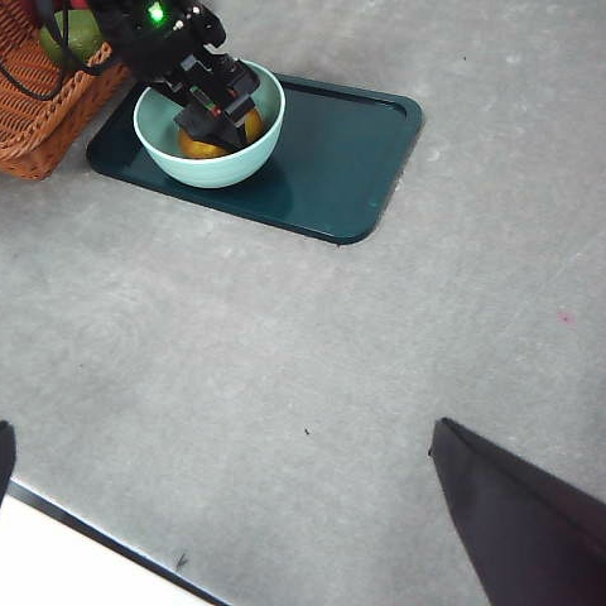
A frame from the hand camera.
Input: Which side of the dark teal plate at (x=341, y=166) is the teal bowl at (x=187, y=166) on in the image, left or right?
(1) right
(2) left
Output: 2
Input: In which vertical direction, as seen in the image, should the gripper move to get farther from the teal bowl at (x=187, y=166)?
(1) down
(2) up
Output: 1
